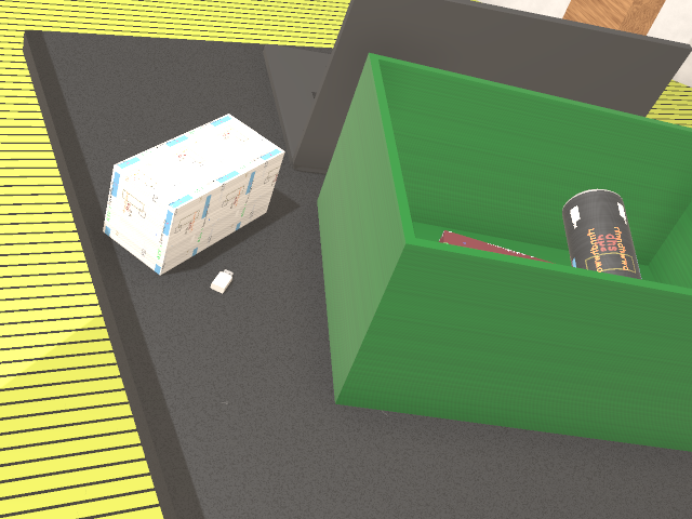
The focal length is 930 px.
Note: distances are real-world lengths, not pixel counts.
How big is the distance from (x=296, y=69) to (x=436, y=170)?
27.1 centimetres

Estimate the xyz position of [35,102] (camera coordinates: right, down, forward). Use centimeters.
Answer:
(-77.4, -39.2, 231.6)

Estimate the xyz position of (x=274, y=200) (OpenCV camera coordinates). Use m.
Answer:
(-0.070, -0.057, 0.905)

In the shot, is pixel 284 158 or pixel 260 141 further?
pixel 284 158

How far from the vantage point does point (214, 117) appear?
984 mm

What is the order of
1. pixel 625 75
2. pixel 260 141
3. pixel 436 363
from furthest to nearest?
pixel 625 75
pixel 260 141
pixel 436 363

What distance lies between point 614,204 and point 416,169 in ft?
0.649

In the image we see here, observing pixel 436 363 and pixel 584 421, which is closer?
pixel 436 363

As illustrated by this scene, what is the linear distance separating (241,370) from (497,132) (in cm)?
34.0

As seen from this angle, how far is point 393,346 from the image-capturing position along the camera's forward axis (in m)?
0.693

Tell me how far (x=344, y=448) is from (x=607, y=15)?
5.386 feet

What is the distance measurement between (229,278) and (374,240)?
0.511ft

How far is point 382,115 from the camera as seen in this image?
746 mm

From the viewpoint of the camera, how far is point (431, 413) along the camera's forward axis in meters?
0.749

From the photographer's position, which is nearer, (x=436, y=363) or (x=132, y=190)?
(x=436, y=363)

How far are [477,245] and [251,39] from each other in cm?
222.2

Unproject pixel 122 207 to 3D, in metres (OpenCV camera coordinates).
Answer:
(-0.185, -0.043, 0.771)

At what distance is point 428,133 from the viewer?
87.3cm

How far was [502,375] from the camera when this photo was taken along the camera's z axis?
2.377 feet

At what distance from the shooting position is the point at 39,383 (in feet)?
5.535

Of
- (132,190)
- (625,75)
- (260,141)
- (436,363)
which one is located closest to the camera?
(436,363)

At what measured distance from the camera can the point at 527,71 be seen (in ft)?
2.957

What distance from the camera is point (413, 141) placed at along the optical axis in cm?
87.7
